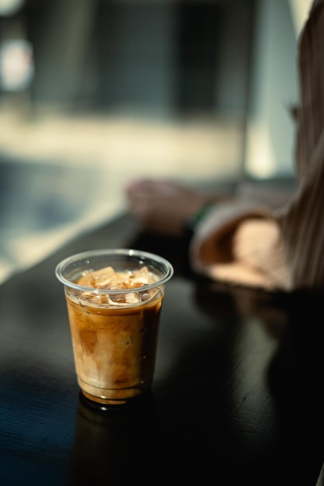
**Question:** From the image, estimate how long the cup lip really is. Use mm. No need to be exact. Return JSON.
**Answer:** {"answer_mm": 96}

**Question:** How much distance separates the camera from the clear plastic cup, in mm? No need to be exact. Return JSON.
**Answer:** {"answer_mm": 710}

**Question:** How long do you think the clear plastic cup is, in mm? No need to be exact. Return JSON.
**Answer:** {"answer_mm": 119}

